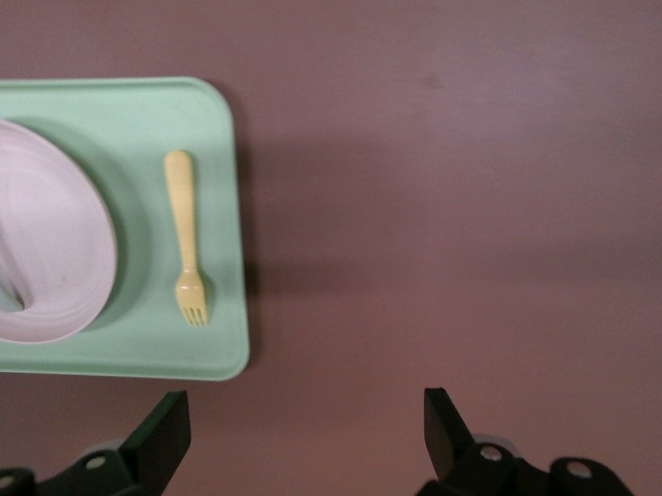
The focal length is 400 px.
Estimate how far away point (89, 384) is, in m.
0.406
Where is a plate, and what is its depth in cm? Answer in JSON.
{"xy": [52, 258], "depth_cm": 36.1}
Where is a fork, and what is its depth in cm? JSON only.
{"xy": [186, 239], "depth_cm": 34.0}
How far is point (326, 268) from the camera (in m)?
0.346
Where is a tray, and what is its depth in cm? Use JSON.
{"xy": [217, 124], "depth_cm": 31.3}
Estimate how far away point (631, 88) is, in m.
0.284
